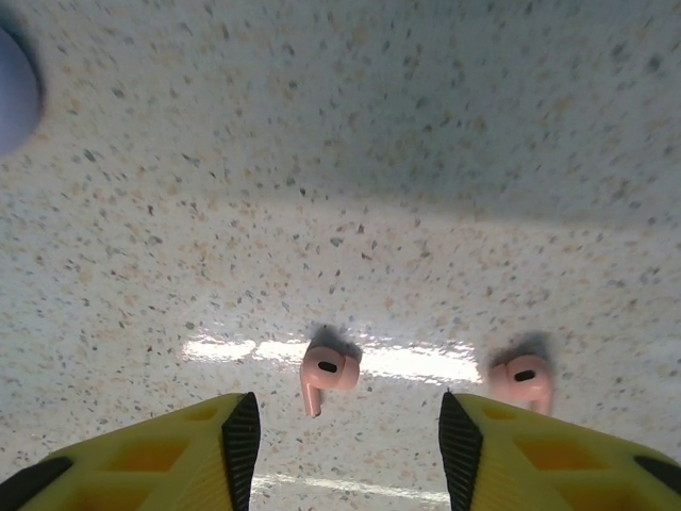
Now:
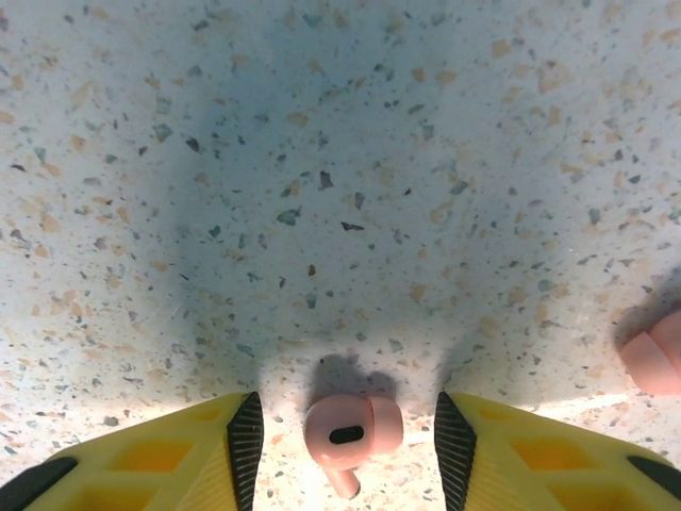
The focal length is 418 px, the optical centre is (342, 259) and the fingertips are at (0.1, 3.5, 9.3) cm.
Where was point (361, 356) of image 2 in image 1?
[347, 330]
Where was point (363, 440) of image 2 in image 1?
[335, 374]
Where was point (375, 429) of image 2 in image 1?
[342, 371]
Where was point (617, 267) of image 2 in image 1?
[497, 322]
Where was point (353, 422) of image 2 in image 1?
[333, 362]
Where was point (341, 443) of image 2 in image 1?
[323, 369]
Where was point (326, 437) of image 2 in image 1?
[316, 363]
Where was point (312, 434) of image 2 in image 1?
[308, 362]
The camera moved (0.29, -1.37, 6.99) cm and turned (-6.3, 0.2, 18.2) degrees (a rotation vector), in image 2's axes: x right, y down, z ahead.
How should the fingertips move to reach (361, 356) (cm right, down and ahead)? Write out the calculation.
Same point in image 1: (347, 330)
Lens distortion: small
Corrected for the turn = (347, 330) rotated by (6.3, -0.2, -18.2) degrees = (360, 279)
Disparity in y = 279 - 356 = -77 px
Pixels from centre = 279 - 259 = 20 px
Depth = (focal length * move down - pixels from centre * move ahead) / disparity = (418 * (-1.37) - 20 * 6.99) / (-77) = (-572.66 - 139.8) / (-77) = -712.46 / (-77) = 9.3 cm
Right of the camera = (x - centre x) * depth / focal length = (361 - 342) * 9.3 / 418 = 0.4 cm
Down from the camera = (y - centre y) * depth / focal length = (356 - 259) * 9.3 / 418 = 2.2 cm
Offset = (right, down, depth) - fingertips = (0.4, 2.2, 9.3) - (0.1, 3.5, 9.3) = (0.3, -1.3, 0.0) cm
Between the fingers? maybe
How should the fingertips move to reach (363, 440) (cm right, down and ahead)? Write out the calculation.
Same point in image 1: (335, 374)
Lens distortion: small
Corrected for the turn = (335, 374) rotated by (6.3, -0.2, -18.2) degrees = (362, 323)
Disparity in y = 323 - 440 = -117 px
Pixels from centre = 323 - 259 = 64 px
Depth = (focal length * move down - pixels from centre * move ahead) / disparity = (418 * (-1.37) - 64 * 6.99) / (-117) = (-572.66 - 447.36) / (-117) = -1020.02 / (-117) = 8.7 cm
Right of the camera = (x - centre x) * depth / focal length = (363 - 342) * 8.7 / 418 = 0.4 cm
Down from the camera = (y - centre y) * depth / focal length = (440 - 259) * 8.7 / 418 = 3.8 cm
Offset = (right, down, depth) - fingertips = (0.4, 3.8, 8.7) - (0.1, 3.5, 9.3) = (0.3, 0.3, -0.6) cm
Between the fingers? yes
